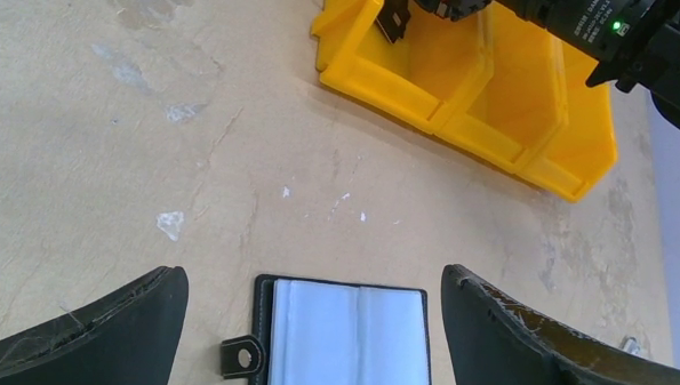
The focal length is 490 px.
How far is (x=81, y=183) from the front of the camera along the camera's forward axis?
258 millimetres

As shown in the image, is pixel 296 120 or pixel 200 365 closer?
pixel 200 365

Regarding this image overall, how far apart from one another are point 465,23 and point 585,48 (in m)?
0.114

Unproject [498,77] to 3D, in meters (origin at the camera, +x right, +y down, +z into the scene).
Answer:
(0.166, -0.121, 0.515)

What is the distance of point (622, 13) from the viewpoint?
28.8 centimetres

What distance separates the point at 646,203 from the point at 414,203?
21.42 inches

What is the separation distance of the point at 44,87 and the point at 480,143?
13.29 inches

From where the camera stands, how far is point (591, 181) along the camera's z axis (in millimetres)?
525

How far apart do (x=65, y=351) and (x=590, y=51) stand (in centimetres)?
33.0

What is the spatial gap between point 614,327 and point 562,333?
2.033 feet

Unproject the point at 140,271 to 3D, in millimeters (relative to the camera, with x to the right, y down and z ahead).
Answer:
(-110, 43, 268)

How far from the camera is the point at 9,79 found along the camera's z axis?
246 millimetres

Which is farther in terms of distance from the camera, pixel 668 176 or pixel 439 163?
pixel 668 176

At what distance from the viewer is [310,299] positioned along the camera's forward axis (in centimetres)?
32.4

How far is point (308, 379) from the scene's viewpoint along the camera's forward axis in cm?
31.0

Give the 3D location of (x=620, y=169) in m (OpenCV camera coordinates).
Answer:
(0.418, -0.034, 0.731)

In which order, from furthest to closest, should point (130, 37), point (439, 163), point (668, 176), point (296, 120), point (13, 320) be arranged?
1. point (668, 176)
2. point (439, 163)
3. point (296, 120)
4. point (130, 37)
5. point (13, 320)

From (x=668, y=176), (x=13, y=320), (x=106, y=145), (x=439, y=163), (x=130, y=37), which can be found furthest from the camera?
(x=668, y=176)

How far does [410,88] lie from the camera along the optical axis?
0.380 m

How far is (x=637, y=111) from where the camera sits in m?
0.834

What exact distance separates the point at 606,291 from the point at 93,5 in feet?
2.071

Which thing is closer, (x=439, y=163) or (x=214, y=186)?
(x=214, y=186)

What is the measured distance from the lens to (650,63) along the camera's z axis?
276mm
